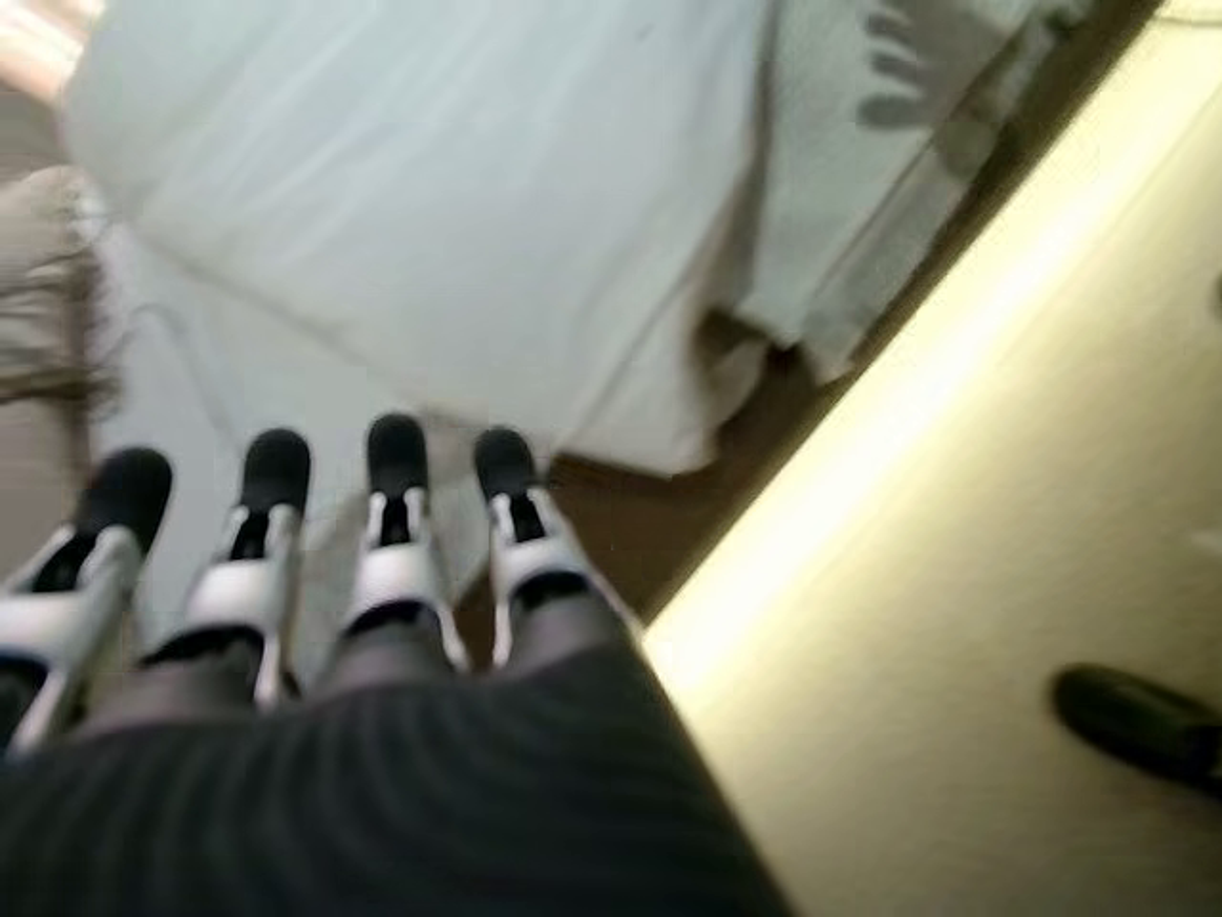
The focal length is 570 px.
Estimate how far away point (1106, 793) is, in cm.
48.5
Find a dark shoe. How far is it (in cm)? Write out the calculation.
Location: (1146, 723)
Endpoints: (1127, 763), (1158, 682)
Apparent size = √((1158 − 1127)² + (763 − 682)²) = 87 px
Physical size ≈ 7.4 cm
Distance = focal length × physical size / apparent size = 570 × 7.4 / 87 = 48.5 cm
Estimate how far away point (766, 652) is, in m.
0.545
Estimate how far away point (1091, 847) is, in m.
0.483
